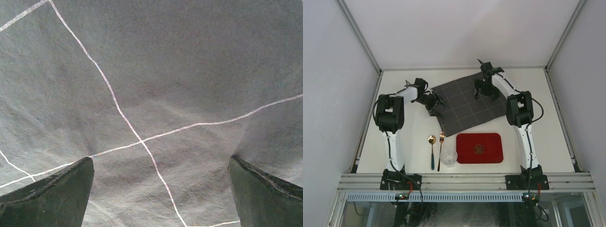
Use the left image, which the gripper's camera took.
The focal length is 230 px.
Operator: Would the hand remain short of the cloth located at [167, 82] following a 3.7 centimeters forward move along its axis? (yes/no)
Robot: no
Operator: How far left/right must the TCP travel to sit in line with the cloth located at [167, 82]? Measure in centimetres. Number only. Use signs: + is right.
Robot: +0.4
